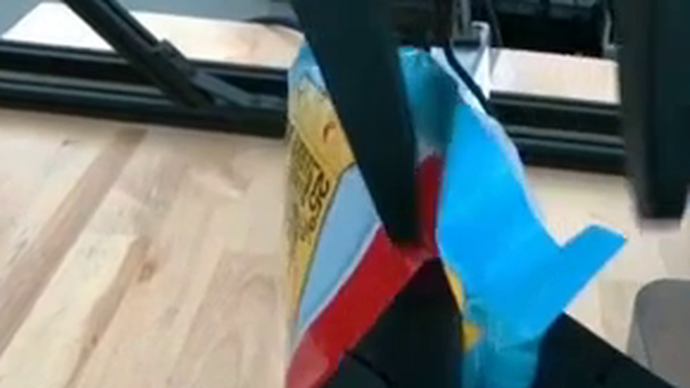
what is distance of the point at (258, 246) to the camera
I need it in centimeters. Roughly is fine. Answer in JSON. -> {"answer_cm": 50}
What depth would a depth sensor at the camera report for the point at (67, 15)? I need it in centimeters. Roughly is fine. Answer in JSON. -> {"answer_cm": 72}
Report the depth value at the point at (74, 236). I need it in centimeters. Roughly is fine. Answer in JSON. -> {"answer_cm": 50}
